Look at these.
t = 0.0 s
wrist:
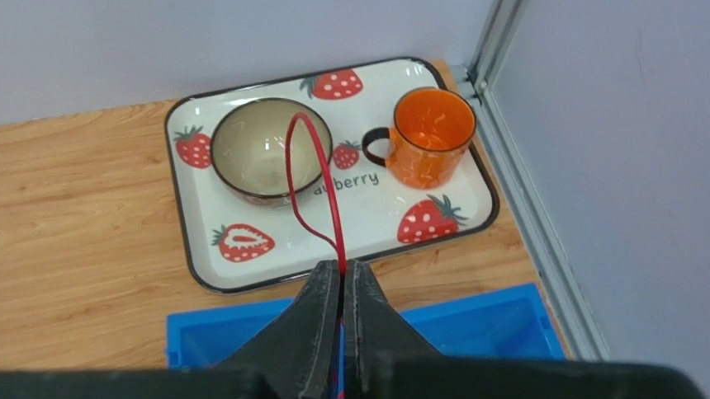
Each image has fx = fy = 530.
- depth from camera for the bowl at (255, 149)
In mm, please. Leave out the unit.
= 601
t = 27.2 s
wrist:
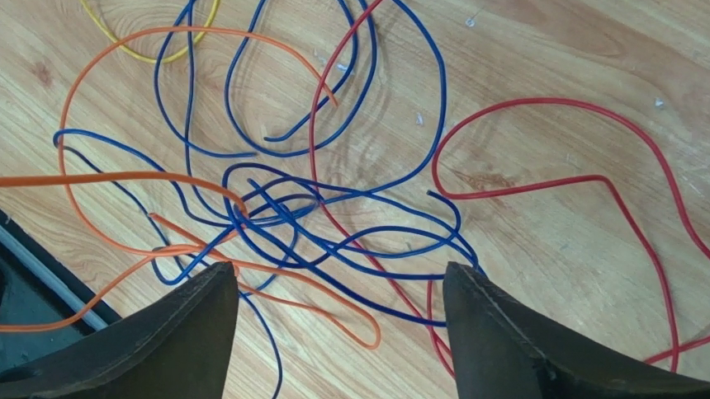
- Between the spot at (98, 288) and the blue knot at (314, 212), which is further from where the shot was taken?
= spot at (98, 288)
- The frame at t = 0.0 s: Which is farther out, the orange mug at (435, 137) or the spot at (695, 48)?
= orange mug at (435, 137)
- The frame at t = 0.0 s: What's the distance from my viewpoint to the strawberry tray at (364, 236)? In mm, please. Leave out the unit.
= 595
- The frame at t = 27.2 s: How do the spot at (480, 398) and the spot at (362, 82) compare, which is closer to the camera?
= spot at (480, 398)
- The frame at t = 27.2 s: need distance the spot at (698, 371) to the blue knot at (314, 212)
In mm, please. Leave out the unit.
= 163
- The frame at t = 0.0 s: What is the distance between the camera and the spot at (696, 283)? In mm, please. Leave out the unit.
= 466
